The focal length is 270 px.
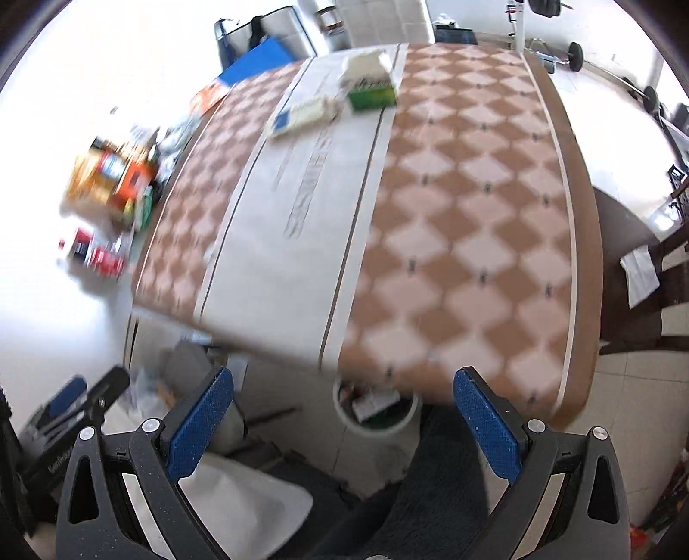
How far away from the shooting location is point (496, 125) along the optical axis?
1.028 feet

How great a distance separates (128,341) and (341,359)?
900mm

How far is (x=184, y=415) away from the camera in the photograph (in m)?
0.071

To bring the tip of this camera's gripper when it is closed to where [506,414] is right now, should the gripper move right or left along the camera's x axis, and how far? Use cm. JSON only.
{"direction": "right", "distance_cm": 5.5}

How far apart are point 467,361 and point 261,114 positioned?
0.651 meters

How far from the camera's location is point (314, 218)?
1.262 feet

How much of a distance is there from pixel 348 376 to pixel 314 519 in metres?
0.704

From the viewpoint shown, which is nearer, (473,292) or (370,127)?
(473,292)

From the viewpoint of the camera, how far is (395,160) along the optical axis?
14.18 inches

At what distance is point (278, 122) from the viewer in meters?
0.457

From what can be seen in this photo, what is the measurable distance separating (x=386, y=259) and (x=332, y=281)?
0.077 meters

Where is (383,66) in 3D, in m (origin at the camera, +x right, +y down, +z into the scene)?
(0.067, -0.369, 0.310)

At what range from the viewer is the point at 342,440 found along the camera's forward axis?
1002 millimetres

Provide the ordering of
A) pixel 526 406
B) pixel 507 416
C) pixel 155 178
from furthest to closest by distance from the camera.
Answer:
pixel 155 178, pixel 526 406, pixel 507 416

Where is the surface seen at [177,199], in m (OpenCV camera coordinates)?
(-0.419, -0.237, 0.548)

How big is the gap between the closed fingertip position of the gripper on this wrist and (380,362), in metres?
0.192

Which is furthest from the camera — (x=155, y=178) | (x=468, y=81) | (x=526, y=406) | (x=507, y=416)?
(x=155, y=178)

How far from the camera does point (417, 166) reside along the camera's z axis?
346mm

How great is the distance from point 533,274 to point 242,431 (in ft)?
2.702

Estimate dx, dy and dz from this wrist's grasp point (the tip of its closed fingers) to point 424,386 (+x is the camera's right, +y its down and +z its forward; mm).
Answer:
(97, 75, 163)

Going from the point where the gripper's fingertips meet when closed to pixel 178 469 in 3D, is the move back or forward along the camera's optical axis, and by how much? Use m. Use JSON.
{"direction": "back", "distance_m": 0.073}

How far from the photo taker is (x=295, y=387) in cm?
113.6

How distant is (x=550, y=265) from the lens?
0.257 metres

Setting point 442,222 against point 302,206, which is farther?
point 302,206

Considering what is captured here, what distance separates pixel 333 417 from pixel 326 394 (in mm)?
108

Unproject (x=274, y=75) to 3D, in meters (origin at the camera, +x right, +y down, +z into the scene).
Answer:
(-0.198, -0.628, 0.557)

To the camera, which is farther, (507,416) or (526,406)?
(526,406)
